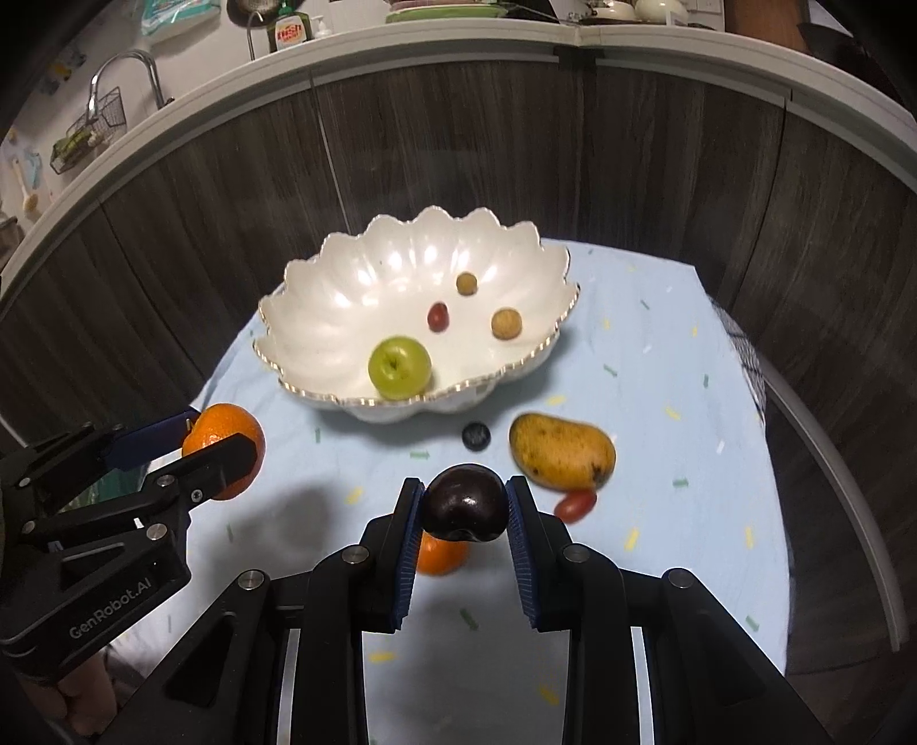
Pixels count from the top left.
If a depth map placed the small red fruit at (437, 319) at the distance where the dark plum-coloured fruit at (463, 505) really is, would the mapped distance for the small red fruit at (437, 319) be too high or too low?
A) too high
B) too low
B
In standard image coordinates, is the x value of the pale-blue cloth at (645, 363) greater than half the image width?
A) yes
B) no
A
